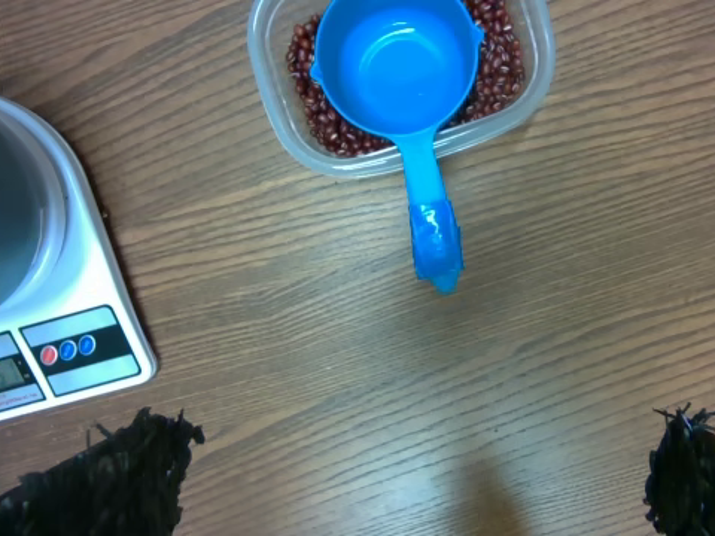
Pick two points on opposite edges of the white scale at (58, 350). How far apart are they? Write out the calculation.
True size ≈ 19.3 cm
Edges: (55, 131), (55, 405)
Size in the image = 405 − 131 = 274 px
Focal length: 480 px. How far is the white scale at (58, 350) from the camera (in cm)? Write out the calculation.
Distance from the camera = focal length × true size / size in the image = 480 × 19.3 / 274 = 33.8 cm
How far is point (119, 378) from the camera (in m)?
0.343
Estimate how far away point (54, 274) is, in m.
0.323
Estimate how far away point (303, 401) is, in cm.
36.0
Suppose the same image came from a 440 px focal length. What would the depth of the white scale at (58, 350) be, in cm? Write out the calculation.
Distance from the camera = focal length × true size / size in the image = 440 × 19.3 / 274 = 31.0 cm
